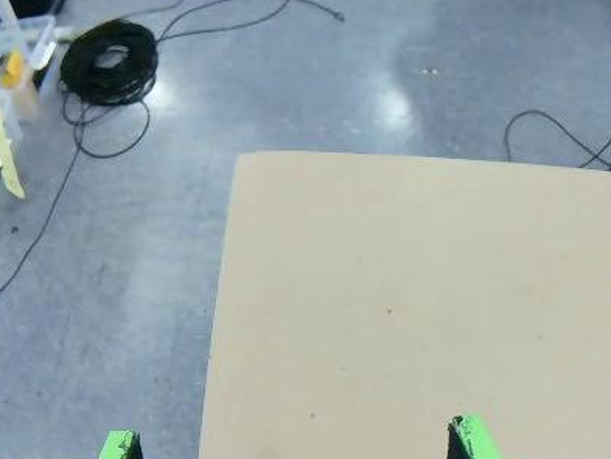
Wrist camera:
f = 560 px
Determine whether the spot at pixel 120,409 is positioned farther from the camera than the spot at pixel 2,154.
No

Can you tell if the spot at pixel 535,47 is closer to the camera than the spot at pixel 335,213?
No

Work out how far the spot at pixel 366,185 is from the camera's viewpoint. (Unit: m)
0.49 meters, roughly.

